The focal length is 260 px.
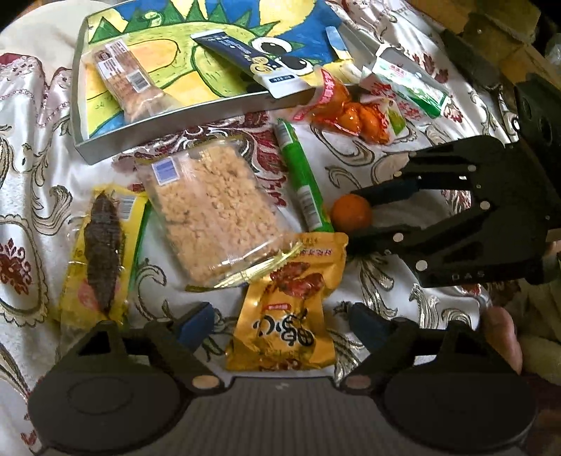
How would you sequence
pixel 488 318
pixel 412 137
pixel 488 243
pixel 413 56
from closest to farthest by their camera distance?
pixel 488 243
pixel 488 318
pixel 412 137
pixel 413 56

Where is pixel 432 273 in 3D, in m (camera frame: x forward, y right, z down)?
(0.127, 0.083, 0.017)

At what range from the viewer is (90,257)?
13.1cm

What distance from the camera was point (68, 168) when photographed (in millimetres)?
164

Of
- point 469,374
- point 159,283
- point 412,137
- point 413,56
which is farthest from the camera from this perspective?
point 413,56

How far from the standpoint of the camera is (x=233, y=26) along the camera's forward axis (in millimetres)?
258

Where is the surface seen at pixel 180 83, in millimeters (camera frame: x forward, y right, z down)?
(218, -106, -167)

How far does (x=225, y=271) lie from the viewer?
15.7 centimetres

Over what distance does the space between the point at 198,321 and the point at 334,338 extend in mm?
83

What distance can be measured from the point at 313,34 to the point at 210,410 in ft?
1.418

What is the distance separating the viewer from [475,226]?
0.416ft

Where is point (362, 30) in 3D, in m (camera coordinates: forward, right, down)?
(0.288, 0.125, -0.331)

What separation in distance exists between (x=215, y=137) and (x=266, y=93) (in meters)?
0.062

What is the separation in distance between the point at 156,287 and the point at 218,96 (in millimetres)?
192

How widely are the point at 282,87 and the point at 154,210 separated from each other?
0.154 meters

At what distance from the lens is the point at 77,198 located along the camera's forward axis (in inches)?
6.31

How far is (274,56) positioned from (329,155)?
16.2 cm

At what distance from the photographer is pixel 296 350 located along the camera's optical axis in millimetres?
133

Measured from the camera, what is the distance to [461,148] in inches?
6.38

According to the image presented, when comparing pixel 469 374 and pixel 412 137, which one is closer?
pixel 469 374

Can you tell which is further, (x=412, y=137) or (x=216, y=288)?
(x=412, y=137)

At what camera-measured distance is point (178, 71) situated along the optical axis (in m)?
0.221

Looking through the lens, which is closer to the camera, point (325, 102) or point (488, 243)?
point (488, 243)
